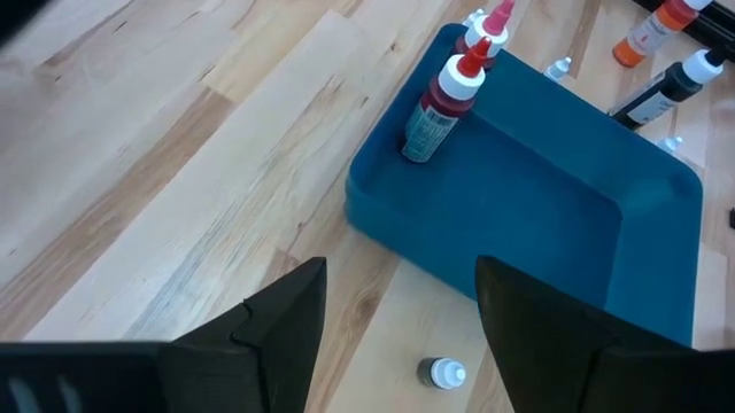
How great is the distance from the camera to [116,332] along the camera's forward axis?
0.734ft

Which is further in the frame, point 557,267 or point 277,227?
point 557,267

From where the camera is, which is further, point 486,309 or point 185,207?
point 185,207

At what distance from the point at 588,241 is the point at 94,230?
1.298 feet

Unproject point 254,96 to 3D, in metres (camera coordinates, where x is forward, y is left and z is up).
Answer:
(0.310, 0.097, 0.095)

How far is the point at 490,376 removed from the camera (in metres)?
0.272

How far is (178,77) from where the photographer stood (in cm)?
29.8

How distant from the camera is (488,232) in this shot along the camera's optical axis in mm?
318

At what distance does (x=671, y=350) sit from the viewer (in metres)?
0.056

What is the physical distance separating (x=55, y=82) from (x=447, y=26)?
0.300 meters

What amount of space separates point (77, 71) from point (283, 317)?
12.52 inches

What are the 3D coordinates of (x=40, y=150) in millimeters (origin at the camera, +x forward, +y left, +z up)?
(251, 225, 41)

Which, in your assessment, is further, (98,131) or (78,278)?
(98,131)

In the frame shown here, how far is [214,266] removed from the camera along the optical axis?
0.252 metres

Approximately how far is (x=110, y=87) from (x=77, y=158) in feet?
0.207

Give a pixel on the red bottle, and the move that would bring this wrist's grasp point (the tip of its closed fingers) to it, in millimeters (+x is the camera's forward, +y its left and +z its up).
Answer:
(442,103), offset (146, -40, 92)

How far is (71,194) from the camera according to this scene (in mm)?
246

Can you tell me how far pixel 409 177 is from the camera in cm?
31.9
